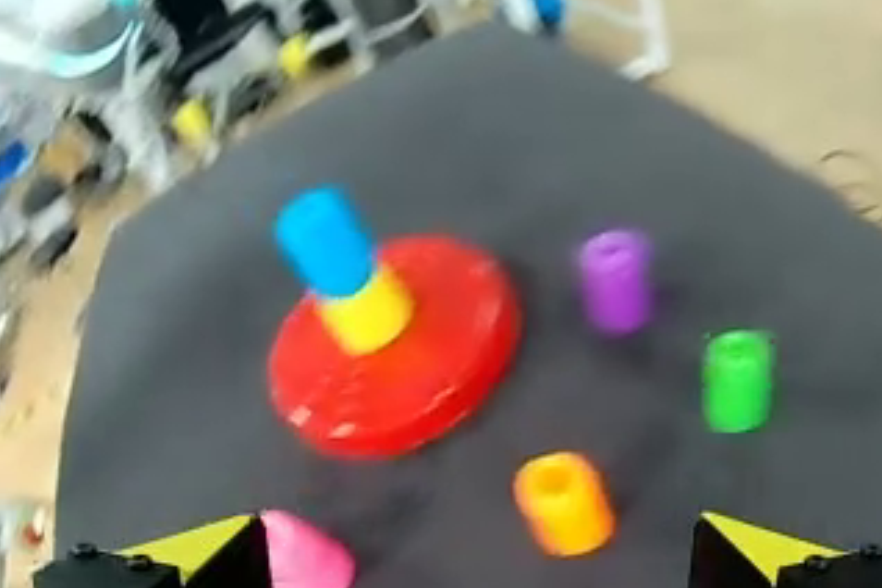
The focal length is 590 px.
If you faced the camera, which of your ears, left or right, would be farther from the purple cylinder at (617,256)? Right.
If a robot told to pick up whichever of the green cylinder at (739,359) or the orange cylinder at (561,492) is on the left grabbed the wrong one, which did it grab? The green cylinder.
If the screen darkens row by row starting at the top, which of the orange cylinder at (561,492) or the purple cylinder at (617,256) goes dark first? The purple cylinder.
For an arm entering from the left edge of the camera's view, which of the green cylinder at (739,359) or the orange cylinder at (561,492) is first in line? The orange cylinder.
